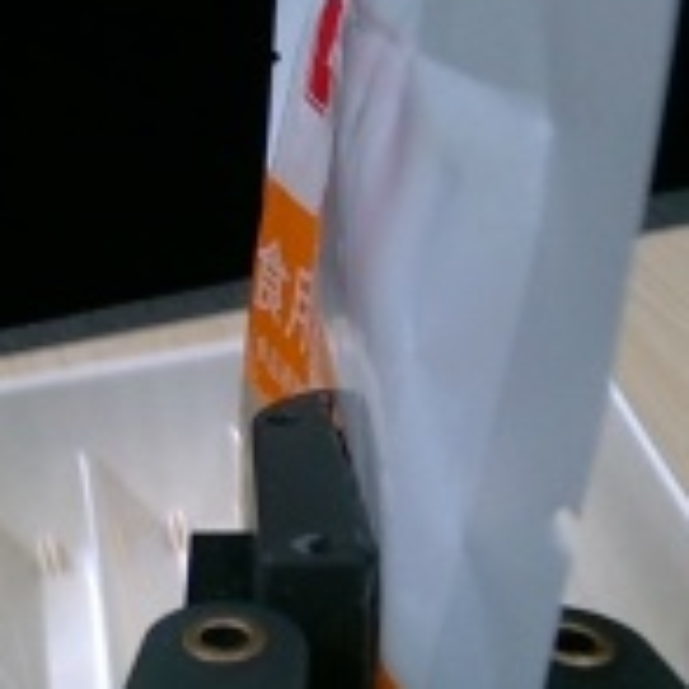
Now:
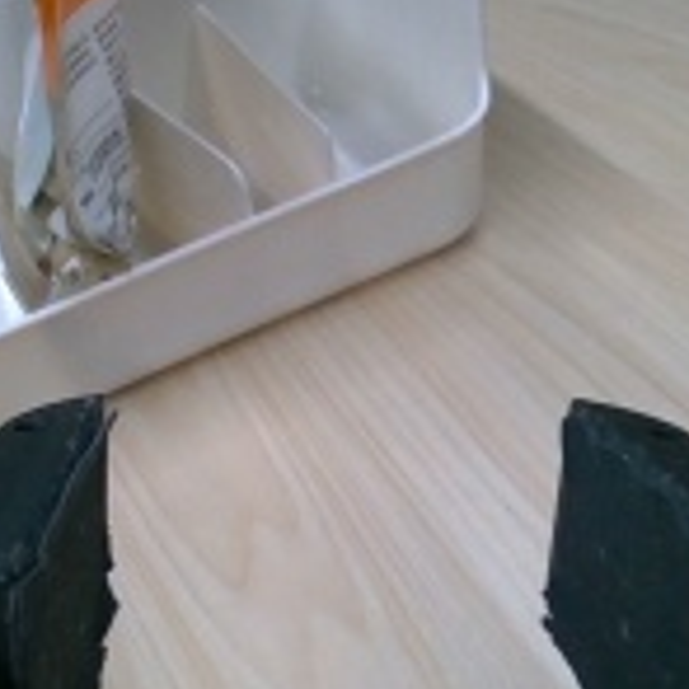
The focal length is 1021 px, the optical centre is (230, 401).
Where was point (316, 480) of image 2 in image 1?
out of view
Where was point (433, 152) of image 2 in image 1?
out of view
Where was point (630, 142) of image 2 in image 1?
out of view
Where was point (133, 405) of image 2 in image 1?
out of view
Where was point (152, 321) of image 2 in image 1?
out of view
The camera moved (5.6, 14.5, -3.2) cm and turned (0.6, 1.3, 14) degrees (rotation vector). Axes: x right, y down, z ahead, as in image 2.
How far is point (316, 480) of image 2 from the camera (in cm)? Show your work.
Match in image 1: out of view, so can't triangulate
Depth ≈ 30.1 cm
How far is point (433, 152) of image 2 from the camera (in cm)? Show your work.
Match in image 1: out of view, so can't triangulate
Depth ≈ 31.6 cm
